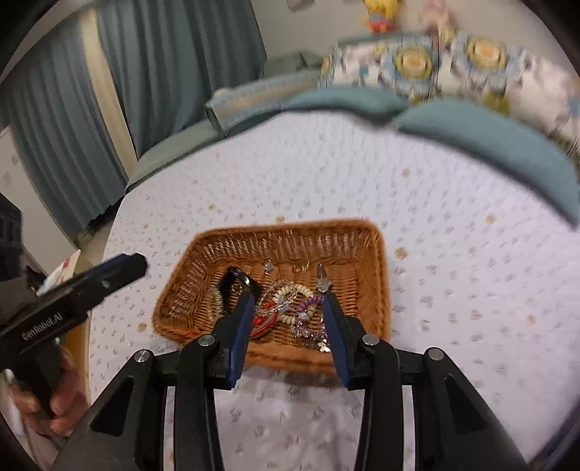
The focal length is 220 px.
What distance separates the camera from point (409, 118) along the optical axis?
1.724 ft

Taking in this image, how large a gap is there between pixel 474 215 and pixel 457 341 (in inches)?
10.17

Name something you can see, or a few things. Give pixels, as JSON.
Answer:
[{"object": "cream beaded bracelet", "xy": [292, 292]}, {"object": "purple beaded bracelet", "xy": [314, 299]}]

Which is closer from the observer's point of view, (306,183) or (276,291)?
(276,291)

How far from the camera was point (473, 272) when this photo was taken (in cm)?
23.7

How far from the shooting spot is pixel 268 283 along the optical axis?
1.017ft

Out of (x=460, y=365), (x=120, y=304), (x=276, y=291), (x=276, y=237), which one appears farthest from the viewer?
(x=120, y=304)

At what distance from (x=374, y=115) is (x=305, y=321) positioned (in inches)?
26.87

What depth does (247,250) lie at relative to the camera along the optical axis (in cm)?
34.3

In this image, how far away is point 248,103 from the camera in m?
0.992

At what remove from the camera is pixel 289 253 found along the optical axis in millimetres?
324

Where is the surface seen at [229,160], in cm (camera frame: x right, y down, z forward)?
(-21.2, -28.7, 73.5)

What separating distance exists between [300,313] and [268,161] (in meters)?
0.518

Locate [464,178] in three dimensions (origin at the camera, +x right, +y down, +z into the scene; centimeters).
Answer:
(39.5, -14.3, 37.2)

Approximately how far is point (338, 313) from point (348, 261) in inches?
8.20

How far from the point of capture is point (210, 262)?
356 millimetres

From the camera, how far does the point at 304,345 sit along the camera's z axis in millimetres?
232

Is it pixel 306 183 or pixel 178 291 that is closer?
pixel 178 291
